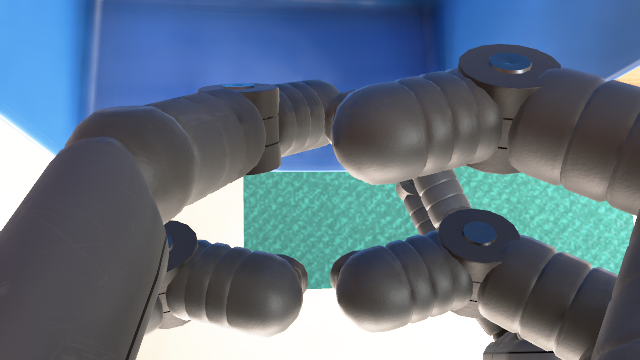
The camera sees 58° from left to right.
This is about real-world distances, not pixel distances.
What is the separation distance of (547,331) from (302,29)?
1.105 ft

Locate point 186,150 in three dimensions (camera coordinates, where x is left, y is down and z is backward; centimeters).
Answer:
(1.9, -0.4, -8.4)

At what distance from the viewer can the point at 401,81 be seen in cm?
9.1

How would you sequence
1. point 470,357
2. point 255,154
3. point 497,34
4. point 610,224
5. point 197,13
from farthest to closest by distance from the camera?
point 470,357 → point 610,224 → point 197,13 → point 497,34 → point 255,154

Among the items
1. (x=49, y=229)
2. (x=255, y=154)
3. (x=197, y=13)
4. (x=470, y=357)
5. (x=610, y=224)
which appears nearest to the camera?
(x=49, y=229)

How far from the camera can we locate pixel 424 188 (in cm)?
24.1

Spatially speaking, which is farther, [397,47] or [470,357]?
[470,357]

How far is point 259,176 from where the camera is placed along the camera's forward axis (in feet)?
1.98

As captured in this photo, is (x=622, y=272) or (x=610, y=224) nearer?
(x=622, y=272)

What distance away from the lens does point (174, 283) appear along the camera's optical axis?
110mm

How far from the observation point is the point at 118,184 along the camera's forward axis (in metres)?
0.07

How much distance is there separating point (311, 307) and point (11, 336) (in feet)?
11.79

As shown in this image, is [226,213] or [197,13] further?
[226,213]

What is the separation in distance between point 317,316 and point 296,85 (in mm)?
3532

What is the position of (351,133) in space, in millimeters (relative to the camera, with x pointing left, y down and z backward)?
(-5, -7, -85)

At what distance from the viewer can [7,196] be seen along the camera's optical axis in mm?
2202

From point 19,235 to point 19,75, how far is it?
0.24 meters

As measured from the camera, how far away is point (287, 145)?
4.65 inches

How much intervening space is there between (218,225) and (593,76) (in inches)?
143.87

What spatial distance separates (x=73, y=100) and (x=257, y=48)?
0.411ft

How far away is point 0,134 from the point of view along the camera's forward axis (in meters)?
2.17

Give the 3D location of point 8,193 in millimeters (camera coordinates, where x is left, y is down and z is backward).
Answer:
(1199, 52, -2210)

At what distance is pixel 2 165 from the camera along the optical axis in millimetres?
2175
